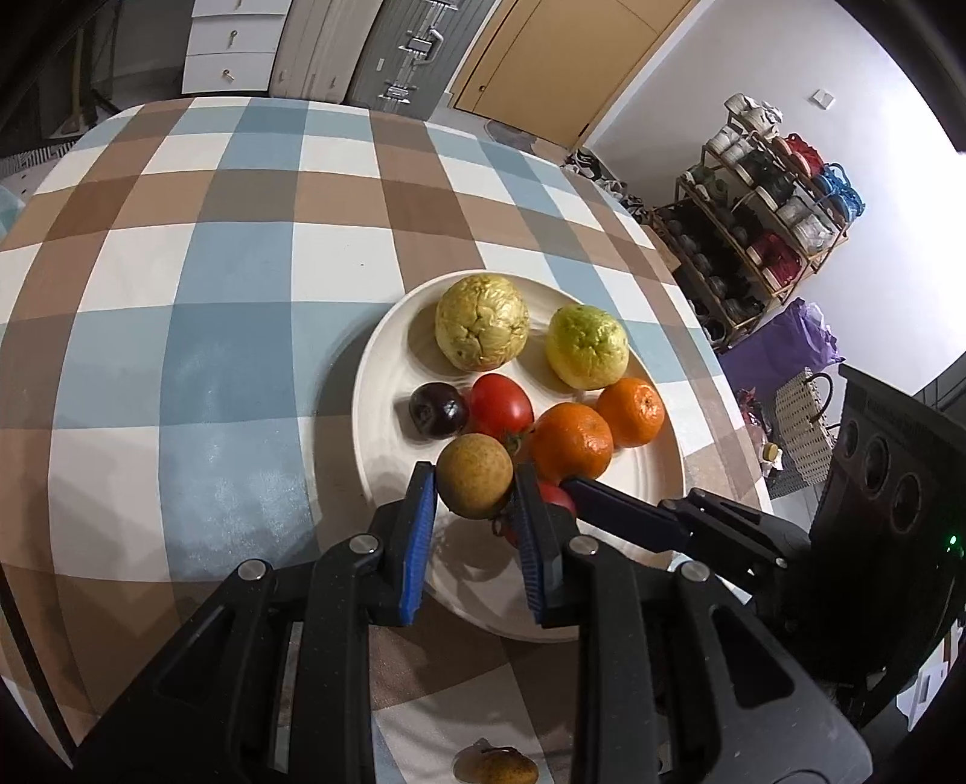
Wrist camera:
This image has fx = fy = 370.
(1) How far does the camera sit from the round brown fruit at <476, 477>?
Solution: It's about 10.6 cm away.
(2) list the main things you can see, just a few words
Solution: gripper, fruit, plate, checkered tablecloth, shoe rack, bags, door, drawers
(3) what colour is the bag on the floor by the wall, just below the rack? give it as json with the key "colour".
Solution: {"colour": "purple"}
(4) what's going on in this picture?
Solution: a black gripper is holding a round brown fruit over a plate of assorted fruit on a table with a checkered cloth.
